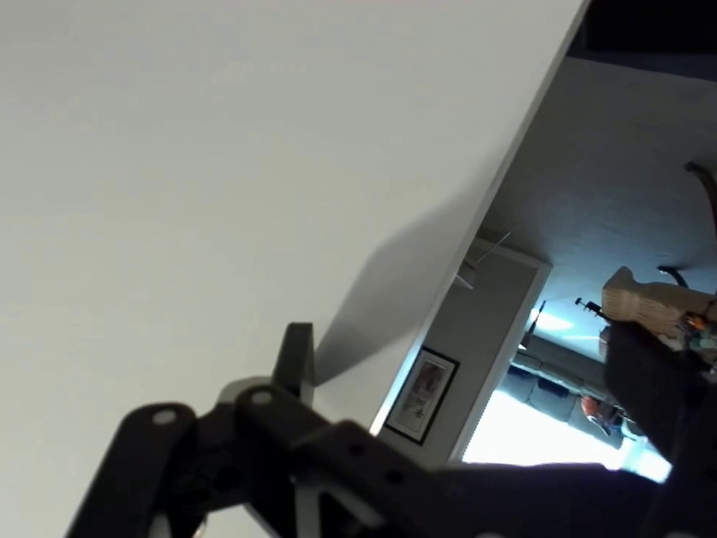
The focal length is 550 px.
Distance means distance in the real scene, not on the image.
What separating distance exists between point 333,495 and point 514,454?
449.4 centimetres

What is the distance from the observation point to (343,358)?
0.173m

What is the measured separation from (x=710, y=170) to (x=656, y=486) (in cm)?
227.0

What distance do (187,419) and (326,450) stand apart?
0.107 ft

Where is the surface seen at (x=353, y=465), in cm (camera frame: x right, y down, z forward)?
(-0.1, 3.1, 8.7)

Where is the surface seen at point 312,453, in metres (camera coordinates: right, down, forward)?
(-0.008, 0.031, 0.091)

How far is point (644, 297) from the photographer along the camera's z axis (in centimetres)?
224.5

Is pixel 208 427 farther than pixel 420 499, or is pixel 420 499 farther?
pixel 208 427

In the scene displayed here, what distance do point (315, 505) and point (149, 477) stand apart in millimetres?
29

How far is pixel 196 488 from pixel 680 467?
89 millimetres

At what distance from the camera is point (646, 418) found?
0.138 metres

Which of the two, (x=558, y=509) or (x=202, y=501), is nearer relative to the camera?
(x=558, y=509)

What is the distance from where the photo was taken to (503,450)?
420.1cm

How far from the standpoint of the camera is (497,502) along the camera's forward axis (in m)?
0.086

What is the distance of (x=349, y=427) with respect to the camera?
0.097 m

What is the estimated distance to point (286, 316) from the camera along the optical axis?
17.8 centimetres

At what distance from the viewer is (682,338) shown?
7.406ft

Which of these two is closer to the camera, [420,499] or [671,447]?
[420,499]

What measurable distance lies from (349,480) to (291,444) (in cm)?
1.6

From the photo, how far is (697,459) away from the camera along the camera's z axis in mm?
88

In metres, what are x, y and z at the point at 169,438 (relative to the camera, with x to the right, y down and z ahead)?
(-0.035, 0.031, 0.101)
